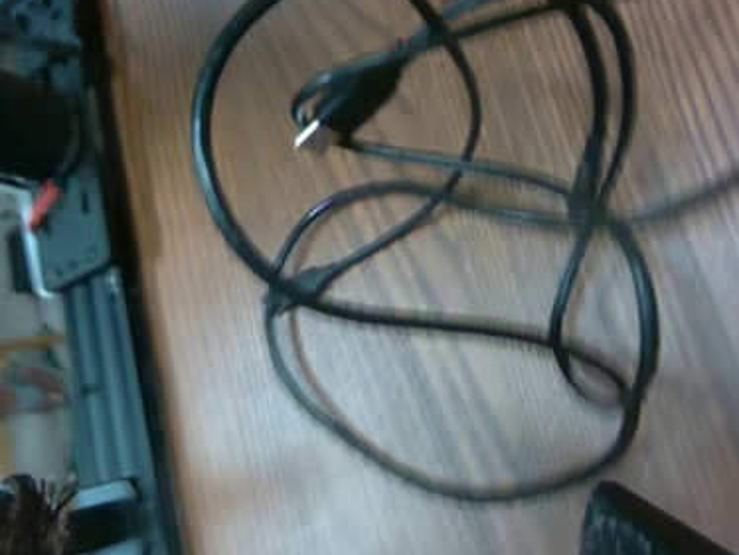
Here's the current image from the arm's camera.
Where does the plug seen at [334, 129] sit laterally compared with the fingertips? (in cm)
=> 0.3 to the right
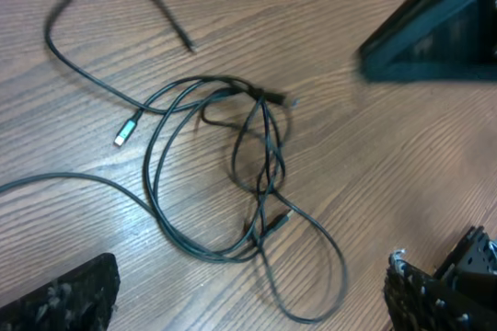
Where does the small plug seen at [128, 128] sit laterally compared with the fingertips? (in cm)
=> 13.3 to the left
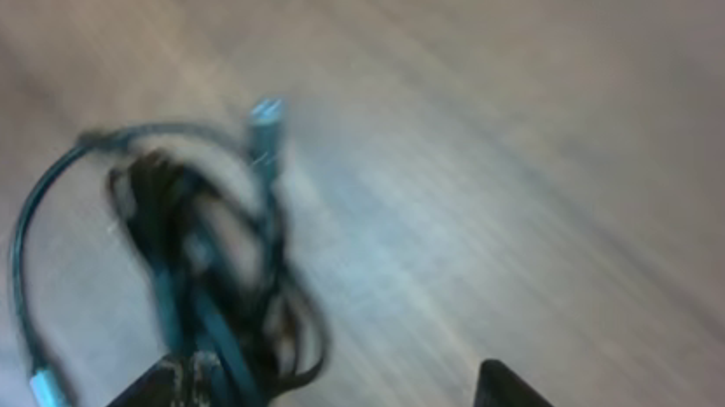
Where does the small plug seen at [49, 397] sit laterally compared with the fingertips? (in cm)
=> 14.0 to the left
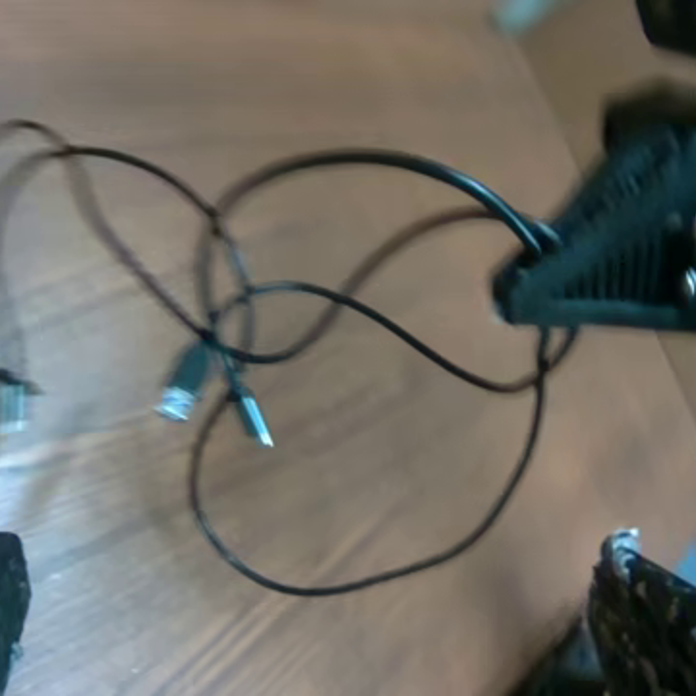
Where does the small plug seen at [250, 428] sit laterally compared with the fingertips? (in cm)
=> 5.6 to the left
